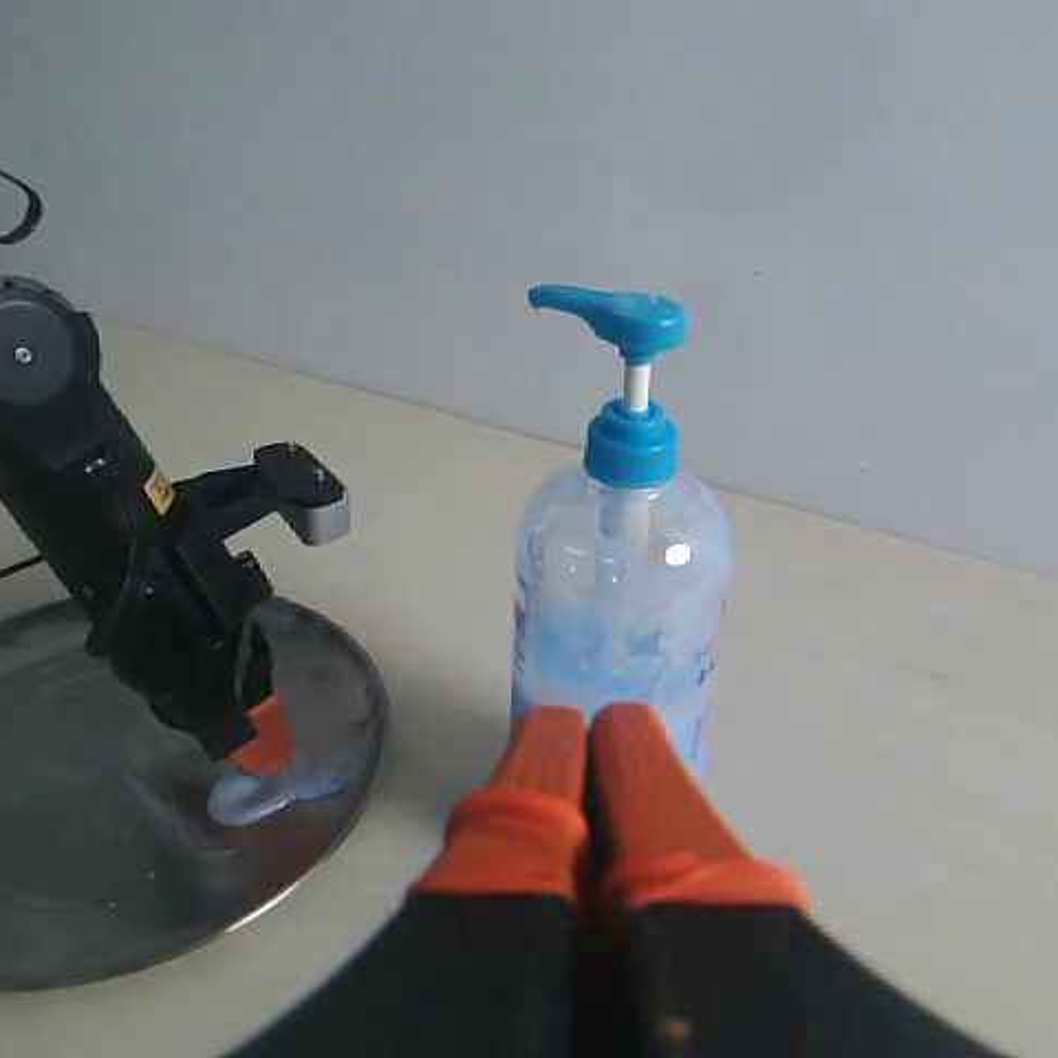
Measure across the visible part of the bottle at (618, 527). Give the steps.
Actual span ≈ 8.3 cm
Edges: (521, 523), (733, 533)
Span in the image = √((733 − 521)² + (533 − 523)²) = 212 px
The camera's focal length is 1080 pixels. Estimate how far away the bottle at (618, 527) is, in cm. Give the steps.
Distance = focal length × actual span ÷ span in the image = 1080 × 8.3 ÷ 212 = 42.3 cm
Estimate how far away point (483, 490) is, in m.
0.782
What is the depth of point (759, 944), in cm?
7.3
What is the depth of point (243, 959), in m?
0.449
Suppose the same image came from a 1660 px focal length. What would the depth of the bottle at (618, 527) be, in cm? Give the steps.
Distance = focal length × actual span ÷ span in the image = 1660 × 8.3 ÷ 212 = 65.0 cm
